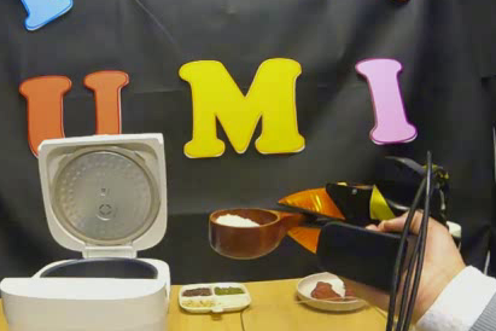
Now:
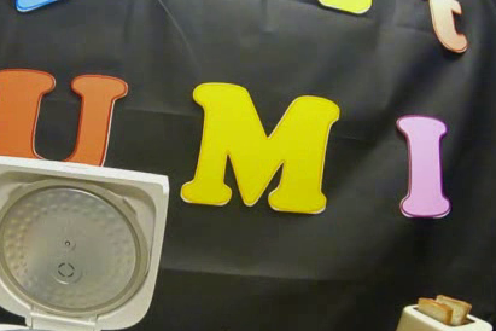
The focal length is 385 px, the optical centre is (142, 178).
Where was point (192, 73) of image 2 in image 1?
[176, 56]
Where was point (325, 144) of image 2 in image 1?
[293, 95]
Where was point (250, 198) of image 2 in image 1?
[240, 147]
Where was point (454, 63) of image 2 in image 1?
[402, 9]
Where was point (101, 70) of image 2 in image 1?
[105, 67]
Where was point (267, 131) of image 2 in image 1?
[243, 92]
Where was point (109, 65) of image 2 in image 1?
[110, 62]
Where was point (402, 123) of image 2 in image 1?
[360, 67]
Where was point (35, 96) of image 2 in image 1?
[57, 95]
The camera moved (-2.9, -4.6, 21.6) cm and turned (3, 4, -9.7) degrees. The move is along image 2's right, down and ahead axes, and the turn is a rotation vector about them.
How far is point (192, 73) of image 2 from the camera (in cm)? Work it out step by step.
In image 1: (176, 56)
Lens distortion: too large to triangulate
Estimated depth: about 79.1 cm
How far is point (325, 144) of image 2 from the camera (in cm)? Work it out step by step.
In image 1: (293, 95)
Lens distortion: too large to triangulate
Estimated depth: about 77.8 cm
